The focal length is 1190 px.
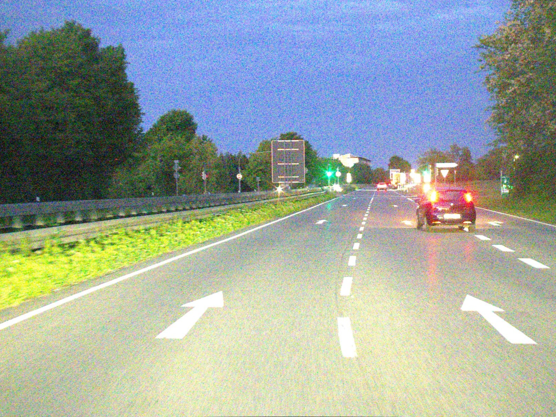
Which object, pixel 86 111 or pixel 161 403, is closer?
pixel 161 403

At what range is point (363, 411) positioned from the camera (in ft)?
26.5

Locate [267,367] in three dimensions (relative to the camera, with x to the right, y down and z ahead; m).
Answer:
(-0.09, 1.32, 9.96)

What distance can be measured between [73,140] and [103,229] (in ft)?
158

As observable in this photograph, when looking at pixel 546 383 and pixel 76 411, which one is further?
pixel 546 383

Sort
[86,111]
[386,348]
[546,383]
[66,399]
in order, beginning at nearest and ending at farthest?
[66,399] < [546,383] < [386,348] < [86,111]

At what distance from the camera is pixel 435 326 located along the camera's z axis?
42.2 feet

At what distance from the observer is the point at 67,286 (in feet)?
54.7

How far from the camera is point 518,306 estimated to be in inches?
596

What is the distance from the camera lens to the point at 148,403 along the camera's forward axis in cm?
827

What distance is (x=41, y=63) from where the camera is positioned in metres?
65.6

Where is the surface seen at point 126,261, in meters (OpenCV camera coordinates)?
(-2.64, 0.91, 20.74)

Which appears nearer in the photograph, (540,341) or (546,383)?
(546,383)

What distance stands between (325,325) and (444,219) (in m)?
25.5

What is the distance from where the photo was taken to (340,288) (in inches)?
681

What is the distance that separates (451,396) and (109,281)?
9982 mm

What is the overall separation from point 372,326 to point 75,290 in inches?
202

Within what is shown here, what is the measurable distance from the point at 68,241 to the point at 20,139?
142 ft

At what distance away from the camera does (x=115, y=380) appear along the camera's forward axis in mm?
9109

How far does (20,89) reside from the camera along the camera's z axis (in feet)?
197

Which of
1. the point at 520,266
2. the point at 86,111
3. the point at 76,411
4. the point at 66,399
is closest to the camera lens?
the point at 76,411

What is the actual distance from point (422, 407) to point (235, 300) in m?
7.31

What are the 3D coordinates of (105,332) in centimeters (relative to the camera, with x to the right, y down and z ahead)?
(-172, 123, 1190)
